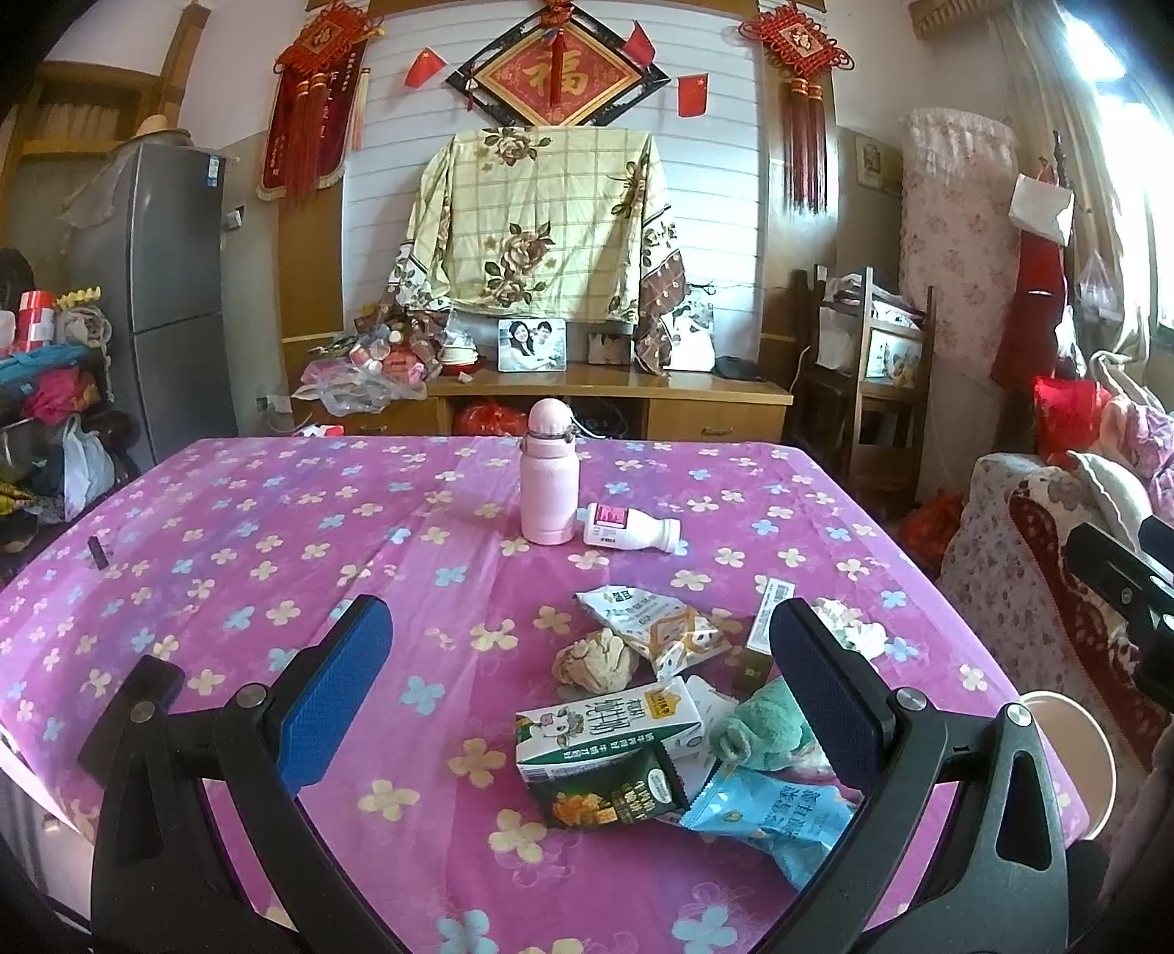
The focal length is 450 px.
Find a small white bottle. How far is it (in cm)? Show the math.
Pixel: (621, 528)
Edges: (585, 523), (679, 534)
Size in the image = sqrt((679 - 585)**2 + (534 - 523)**2) = 95 px
Real size ~ 10.9 cm
Depth = focal length * real size / size in the image = 450 * 10.9 / 95 = 51.6 cm
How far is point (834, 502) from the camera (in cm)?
65.0
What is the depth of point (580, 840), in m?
0.216
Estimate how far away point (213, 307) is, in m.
1.266
